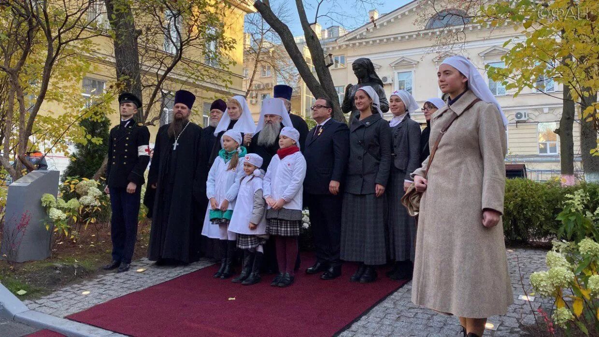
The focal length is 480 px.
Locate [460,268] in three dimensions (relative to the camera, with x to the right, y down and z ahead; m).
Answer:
(1.00, 0.62, 2.99)

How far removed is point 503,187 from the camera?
3.00m

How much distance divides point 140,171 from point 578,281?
495cm

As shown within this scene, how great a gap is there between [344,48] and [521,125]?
48.4ft

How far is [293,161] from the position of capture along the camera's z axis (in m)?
5.42

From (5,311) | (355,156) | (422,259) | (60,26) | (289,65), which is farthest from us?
(289,65)

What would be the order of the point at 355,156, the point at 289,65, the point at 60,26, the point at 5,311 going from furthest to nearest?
the point at 289,65 > the point at 60,26 > the point at 355,156 > the point at 5,311

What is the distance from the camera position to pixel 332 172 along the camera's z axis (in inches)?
224

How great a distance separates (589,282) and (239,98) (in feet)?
15.0

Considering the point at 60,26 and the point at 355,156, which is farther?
the point at 60,26

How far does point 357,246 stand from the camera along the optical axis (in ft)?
18.1

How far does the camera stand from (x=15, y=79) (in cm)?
654

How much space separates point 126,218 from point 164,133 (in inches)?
49.7

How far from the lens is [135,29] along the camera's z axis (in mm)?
9266

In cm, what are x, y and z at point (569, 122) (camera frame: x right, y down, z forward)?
(629, -106, 1117)

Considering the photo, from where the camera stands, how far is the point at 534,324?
3.98 meters

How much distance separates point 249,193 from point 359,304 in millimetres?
1785

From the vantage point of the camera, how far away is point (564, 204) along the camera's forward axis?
681cm

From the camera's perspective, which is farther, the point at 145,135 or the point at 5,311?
the point at 145,135

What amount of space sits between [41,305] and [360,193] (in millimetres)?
3572

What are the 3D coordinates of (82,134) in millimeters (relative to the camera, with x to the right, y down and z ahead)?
(-3813, -599, 8445)

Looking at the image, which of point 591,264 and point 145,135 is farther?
point 145,135

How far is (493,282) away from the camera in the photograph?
2.98 meters
